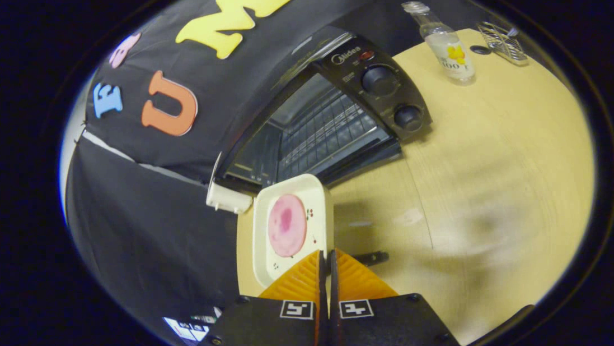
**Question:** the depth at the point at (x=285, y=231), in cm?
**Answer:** The point at (x=285, y=231) sits about 19.3 cm away.

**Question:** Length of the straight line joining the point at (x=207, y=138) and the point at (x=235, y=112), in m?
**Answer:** Roughly 0.195 m in a straight line.

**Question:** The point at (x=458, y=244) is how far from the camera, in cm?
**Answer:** 13.2 cm.

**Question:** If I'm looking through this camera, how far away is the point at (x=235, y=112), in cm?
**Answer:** Maybe 56.9 cm.

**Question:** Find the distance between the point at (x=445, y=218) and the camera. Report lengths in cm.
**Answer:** About 15.9 cm from the camera.

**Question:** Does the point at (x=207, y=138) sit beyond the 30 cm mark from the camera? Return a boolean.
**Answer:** true

